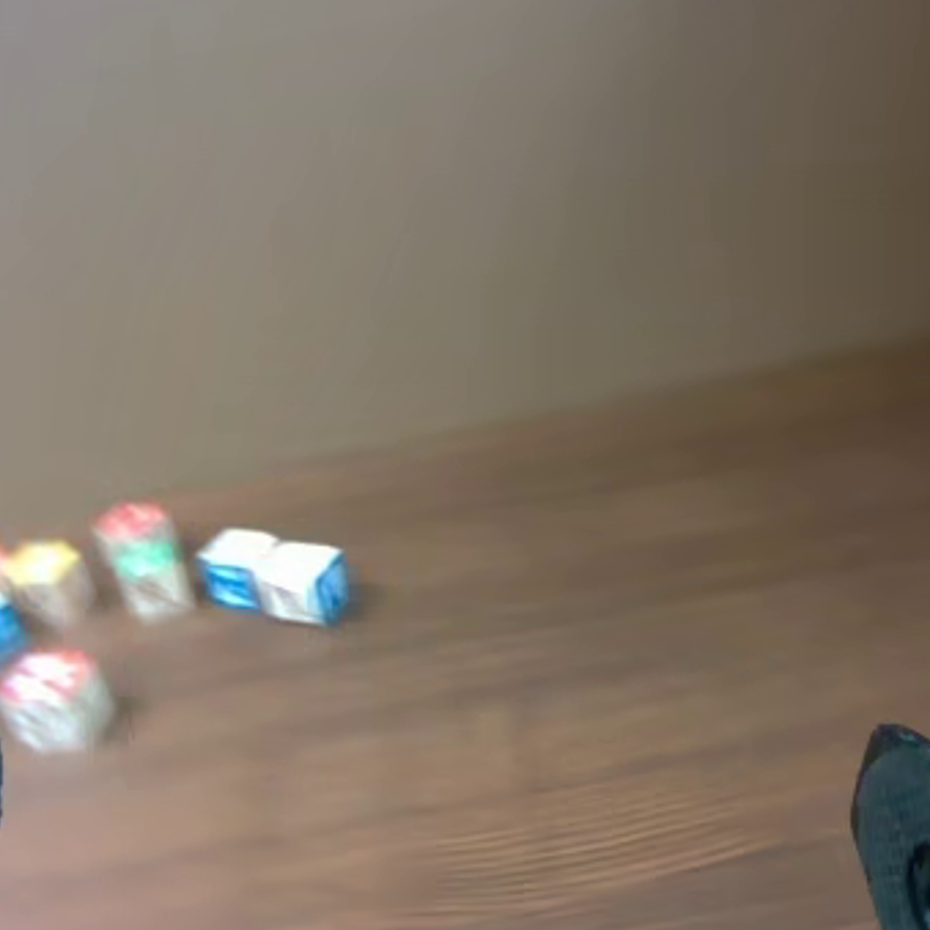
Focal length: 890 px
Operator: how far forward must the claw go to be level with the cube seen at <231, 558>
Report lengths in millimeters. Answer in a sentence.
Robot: Counting only the direction the gripper points, the cube seen at <231, 558> is ahead of the jaw tips by 330 millimetres.
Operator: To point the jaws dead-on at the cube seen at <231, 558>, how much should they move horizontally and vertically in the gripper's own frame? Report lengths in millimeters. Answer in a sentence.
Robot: The sideways and vertical offset from the gripper's axis to the cube seen at <231, 558> is 106 millimetres left and 180 millimetres down.
